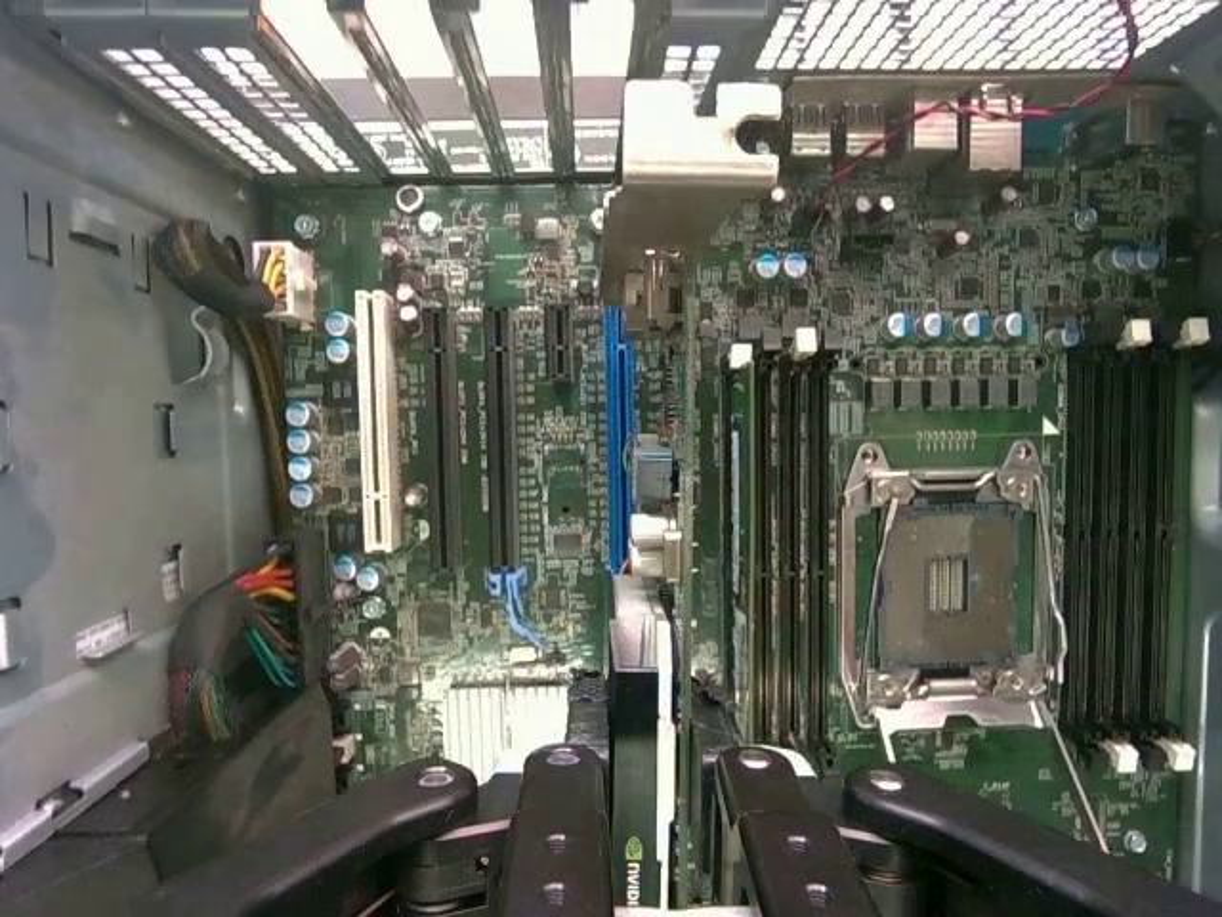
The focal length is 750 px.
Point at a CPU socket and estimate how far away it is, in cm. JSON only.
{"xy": [951, 625], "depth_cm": 26.7}
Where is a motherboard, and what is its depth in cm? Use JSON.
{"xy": [930, 363], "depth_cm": 26.2}
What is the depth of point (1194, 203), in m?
0.262
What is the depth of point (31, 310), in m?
0.152
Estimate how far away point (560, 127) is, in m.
0.212
